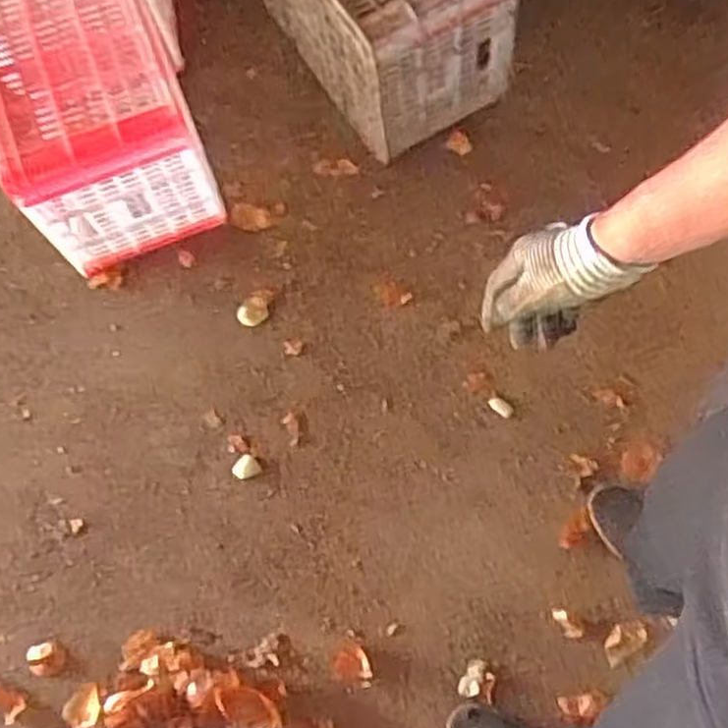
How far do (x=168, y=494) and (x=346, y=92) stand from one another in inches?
33.51

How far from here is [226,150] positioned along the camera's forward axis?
5.516 ft

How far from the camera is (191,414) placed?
1.465 metres

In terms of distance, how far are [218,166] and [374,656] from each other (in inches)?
40.58

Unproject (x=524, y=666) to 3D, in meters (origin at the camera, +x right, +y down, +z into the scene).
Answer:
(0.264, 0.499, 1.262)

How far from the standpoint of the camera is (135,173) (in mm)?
1338

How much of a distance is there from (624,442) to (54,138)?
3.578 feet

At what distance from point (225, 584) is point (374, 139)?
2.949ft

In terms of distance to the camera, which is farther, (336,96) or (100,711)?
(336,96)

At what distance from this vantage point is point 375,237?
1565 mm

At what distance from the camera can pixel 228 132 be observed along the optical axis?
5.532 ft

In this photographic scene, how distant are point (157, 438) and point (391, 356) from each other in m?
0.459

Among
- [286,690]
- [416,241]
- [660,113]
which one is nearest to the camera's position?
[286,690]

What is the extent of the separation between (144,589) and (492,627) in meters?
0.602

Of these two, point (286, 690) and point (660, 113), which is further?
point (660, 113)

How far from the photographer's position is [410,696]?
1.253m

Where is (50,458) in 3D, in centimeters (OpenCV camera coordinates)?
(-57.6, 17.5, 146.5)

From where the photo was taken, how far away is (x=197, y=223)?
1541 millimetres

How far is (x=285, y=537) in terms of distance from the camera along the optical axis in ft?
4.508

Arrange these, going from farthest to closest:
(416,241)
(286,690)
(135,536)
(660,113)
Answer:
1. (660,113)
2. (416,241)
3. (135,536)
4. (286,690)

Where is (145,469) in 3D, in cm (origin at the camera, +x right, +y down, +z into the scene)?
(-39.7, 19.4, 144.5)

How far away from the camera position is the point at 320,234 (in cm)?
157.4
